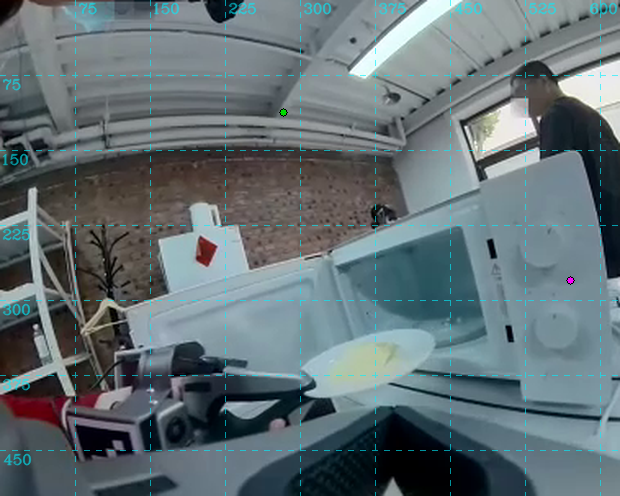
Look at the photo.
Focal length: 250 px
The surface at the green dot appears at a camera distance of 7.6 feet.
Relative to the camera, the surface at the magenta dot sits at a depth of 0.4 feet.
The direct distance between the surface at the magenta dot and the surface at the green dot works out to 8.5 feet.
